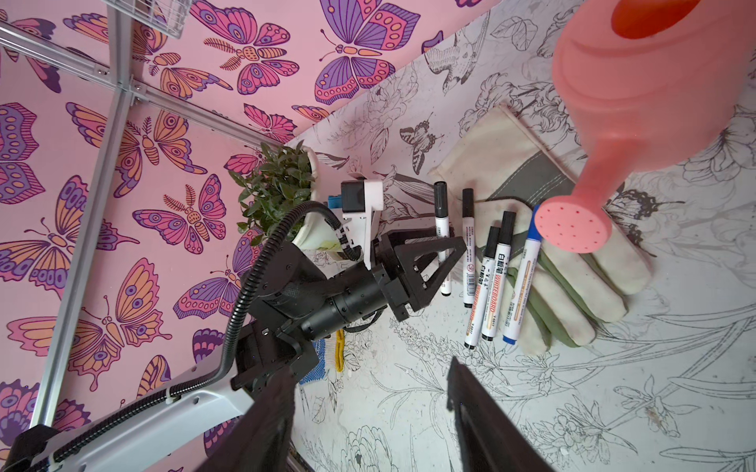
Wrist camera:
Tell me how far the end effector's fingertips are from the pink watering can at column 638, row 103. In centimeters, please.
21.3 cm
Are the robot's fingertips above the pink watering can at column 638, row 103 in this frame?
no
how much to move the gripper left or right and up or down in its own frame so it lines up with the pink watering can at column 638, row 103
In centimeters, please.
16.4 cm to the right; 7.9 cm up
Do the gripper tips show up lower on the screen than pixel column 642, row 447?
no
